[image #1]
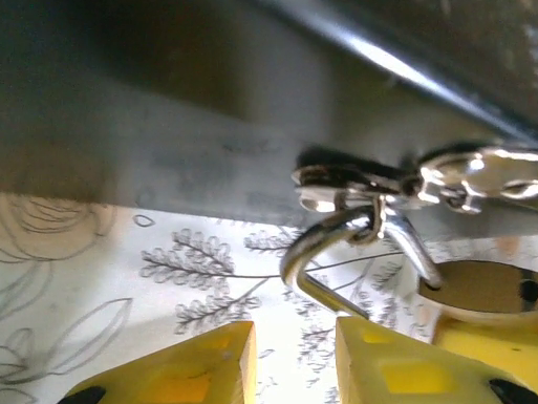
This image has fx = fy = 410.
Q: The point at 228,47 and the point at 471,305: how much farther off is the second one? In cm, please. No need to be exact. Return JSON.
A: {"value_cm": 8}
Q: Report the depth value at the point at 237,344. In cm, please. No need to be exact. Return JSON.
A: {"value_cm": 8}
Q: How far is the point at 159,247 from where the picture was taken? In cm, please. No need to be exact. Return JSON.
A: {"value_cm": 10}
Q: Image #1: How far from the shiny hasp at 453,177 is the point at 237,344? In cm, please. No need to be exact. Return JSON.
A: {"value_cm": 5}
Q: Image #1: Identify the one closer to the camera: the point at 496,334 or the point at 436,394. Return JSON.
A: {"value": "point at 436,394"}
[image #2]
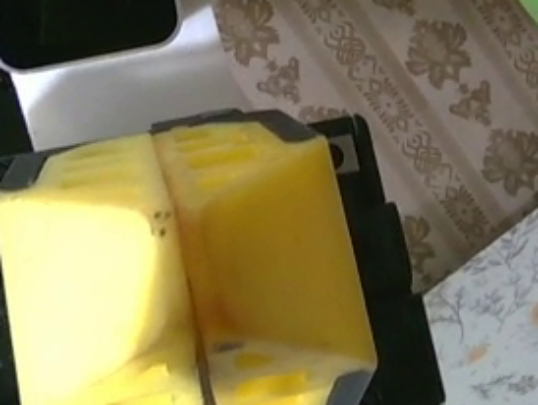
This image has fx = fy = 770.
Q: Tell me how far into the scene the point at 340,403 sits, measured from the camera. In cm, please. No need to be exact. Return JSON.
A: {"value_cm": 12}
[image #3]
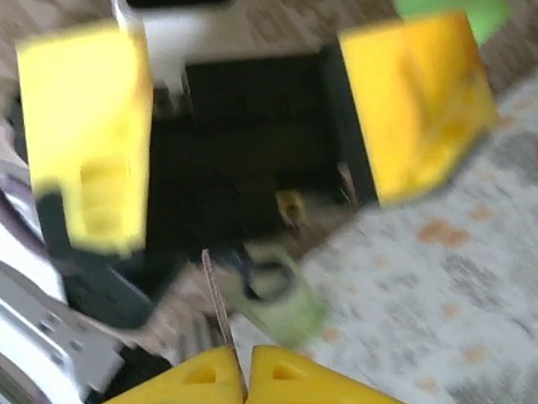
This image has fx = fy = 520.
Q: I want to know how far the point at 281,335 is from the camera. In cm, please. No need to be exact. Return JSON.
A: {"value_cm": 58}
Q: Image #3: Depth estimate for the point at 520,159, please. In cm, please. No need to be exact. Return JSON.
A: {"value_cm": 60}
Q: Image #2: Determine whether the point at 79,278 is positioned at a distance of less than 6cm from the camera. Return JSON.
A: {"value": false}
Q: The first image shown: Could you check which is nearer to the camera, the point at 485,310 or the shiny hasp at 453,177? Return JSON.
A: {"value": "shiny hasp at 453,177"}
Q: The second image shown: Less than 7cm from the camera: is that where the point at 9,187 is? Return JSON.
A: {"value": false}
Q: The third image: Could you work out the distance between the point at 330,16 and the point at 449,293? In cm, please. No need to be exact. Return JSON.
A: {"value_cm": 44}
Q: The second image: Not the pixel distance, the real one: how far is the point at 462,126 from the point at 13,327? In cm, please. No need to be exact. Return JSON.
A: {"value_cm": 73}
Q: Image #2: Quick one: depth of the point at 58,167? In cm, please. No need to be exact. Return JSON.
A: {"value_cm": 12}
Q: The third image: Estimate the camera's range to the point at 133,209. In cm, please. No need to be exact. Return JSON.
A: {"value_cm": 12}
